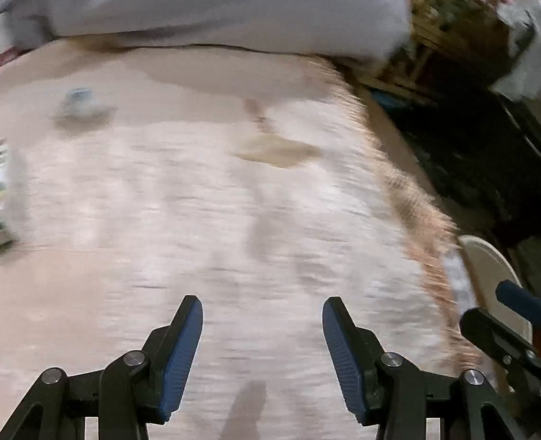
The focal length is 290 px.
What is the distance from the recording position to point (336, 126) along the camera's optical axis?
0.261 m

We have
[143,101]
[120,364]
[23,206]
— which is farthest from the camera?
[143,101]

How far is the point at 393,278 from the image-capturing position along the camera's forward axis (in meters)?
0.181

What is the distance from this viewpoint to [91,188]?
0.640ft

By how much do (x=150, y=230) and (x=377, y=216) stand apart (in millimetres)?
172

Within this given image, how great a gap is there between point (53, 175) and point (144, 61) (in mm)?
165

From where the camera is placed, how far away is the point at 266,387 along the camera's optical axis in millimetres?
134

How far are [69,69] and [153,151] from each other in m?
0.209

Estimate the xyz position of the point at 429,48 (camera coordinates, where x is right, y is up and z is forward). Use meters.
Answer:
(0.577, 0.628, 0.803)

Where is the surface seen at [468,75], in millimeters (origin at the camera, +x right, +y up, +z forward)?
(836, 616, 903)

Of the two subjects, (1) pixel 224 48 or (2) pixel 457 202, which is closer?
(1) pixel 224 48

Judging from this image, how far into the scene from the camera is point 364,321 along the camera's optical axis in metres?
0.164

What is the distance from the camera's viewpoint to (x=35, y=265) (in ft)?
0.494

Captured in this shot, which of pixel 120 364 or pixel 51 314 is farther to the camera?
pixel 51 314

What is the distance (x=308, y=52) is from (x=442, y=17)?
2.774 ft

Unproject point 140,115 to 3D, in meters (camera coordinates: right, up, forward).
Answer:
(-0.121, 0.100, 0.242)

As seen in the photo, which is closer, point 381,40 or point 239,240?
point 239,240

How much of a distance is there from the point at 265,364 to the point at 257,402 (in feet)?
0.072

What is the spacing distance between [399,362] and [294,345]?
0.085 m

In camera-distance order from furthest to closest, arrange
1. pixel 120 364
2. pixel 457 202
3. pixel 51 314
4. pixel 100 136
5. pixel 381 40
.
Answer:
pixel 457 202 → pixel 381 40 → pixel 100 136 → pixel 51 314 → pixel 120 364

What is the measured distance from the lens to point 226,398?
12.8cm

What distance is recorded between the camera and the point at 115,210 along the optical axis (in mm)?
188

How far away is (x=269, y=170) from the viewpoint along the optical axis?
22.7cm
